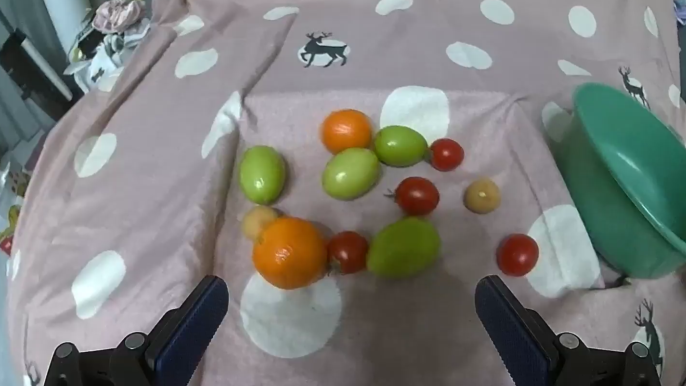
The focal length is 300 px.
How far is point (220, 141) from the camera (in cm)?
22.7
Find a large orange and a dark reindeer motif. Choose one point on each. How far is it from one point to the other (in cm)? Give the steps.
Large orange: at (289, 256), depth ≈ 16.5 cm
Dark reindeer motif: at (313, 47), depth ≈ 36.7 cm
Gap in the image plane ≈ 23.2 cm
Depth gap = 36.7 - 16.5 = 20.2 cm
Straight-line distance = √(gap in the image plane² + depth gap²) = √(23.2² + 20.2²) = 30.8 cm
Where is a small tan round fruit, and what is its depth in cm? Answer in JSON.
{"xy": [482, 195], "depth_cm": 20.9}
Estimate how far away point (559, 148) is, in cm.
22.4
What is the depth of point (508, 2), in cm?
42.8
